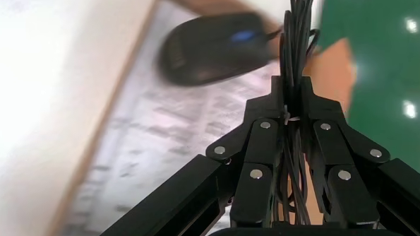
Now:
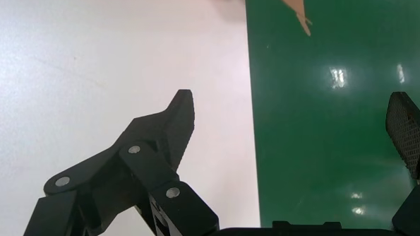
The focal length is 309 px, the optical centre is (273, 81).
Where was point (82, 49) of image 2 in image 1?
out of view
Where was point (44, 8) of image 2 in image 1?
out of view
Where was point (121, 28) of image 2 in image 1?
out of view
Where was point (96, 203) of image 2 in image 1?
on the gripper
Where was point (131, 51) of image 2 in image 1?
out of view
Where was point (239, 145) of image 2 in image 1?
out of view
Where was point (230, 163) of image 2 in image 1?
out of view
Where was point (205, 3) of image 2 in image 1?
out of view
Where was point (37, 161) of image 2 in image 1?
out of view
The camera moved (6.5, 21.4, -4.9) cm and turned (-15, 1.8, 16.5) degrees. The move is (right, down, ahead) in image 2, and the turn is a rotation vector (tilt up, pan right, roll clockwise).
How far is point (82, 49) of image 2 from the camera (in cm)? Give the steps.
In image 1: out of view, so can't triangulate
Estimated depth ≈ 29.8 cm
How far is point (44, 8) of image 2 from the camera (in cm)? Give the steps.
In image 1: out of view, so can't triangulate
Estimated depth ≈ 28.5 cm
